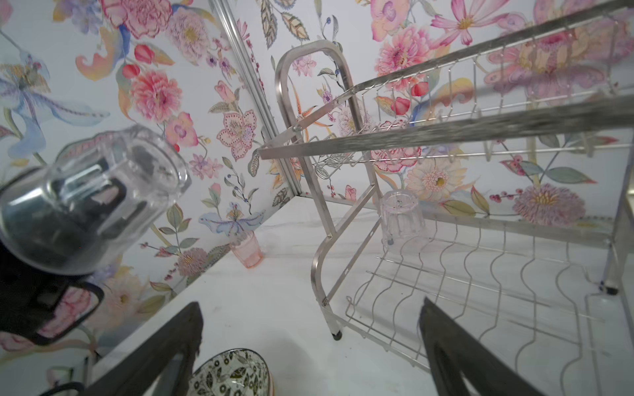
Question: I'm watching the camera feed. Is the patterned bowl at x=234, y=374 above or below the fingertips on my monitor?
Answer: Below.

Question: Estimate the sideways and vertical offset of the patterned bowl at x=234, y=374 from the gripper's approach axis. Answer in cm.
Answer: Left: 10.5 cm / down: 28.5 cm.

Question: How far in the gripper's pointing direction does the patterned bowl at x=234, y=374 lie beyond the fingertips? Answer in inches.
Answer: 4.4 in.

